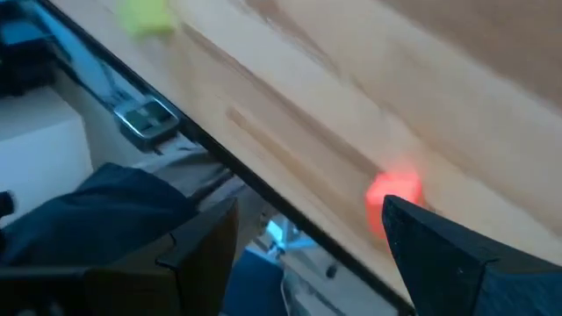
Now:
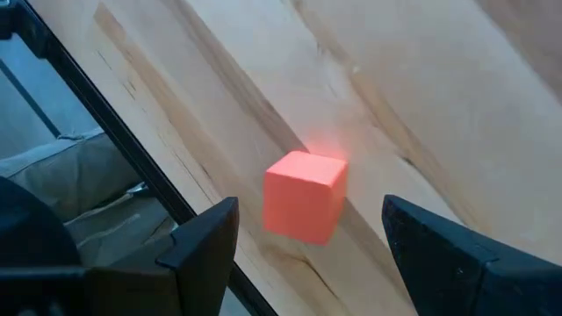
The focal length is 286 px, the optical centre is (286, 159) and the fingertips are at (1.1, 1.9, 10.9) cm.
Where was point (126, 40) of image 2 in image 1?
[247, 124]
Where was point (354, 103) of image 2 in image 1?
[413, 139]
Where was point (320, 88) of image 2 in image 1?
[387, 134]
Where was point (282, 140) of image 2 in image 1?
[369, 172]
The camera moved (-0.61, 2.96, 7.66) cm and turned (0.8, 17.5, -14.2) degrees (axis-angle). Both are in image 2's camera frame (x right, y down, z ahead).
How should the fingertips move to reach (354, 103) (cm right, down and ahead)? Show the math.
In image 1: (413, 139)
Lens distortion: small
Without the rotation = (413, 139) rotated by (-0.8, -17.5, 14.2) degrees = (320, 163)
Shift in y = 163 - 103 = 60 px
Pixels from centre = 163 - 159 = 4 px
Depth = (focal length * move down - pixels from centre * move ahead) / shift = (286 * 2.96 - 4 * 7.66) / 60 = (846.56 - 30.64) / 60 = 815.92 / 60 = 13.6 cm
Right of the camera = (x - centre x) * depth / focal length = (354 - 286) * 13.6 / 286 = 3.2 cm
Down from the camera = (y - centre y) * depth / focal length = (103 - 159) * 13.6 / 286 = -2.7 cm
Offset = (right, down, depth) - fingertips = (3.2, -2.7, 13.6) - (1.1, 1.9, 10.9) = (2.1, -4.6, 2.7) cm
Is that point where the fingertips would close? no
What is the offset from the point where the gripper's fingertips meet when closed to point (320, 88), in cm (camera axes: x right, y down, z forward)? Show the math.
In image 1: (387, 134)
Lens distortion: small
Without the rotation = (387, 134) rotated by (-0.8, -17.5, 14.2) degrees = (299, 153)
Shift in y = 153 - 88 = 65 px
Pixels from centre = 153 - 159 = -6 px
Depth = (focal length * move down - pixels from centre * move ahead) / shift = (286 * 2.96 - (-6) * 7.66) / 65 = (846.56 - (-45.96)) / 65 = 892.52 / 65 = 13.7 cm
Right of the camera = (x - centre x) * depth / focal length = (320 - 286) * 13.7 / 286 = 1.6 cm
Down from the camera = (y - centre y) * depth / focal length = (88 - 159) * 13.7 / 286 = -3.4 cm
Offset = (right, down, depth) - fingertips = (1.6, -3.4, 13.7) - (1.1, 1.9, 10.9) = (0.5, -5.3, 2.8) cm
Is that point where the fingertips would close? no
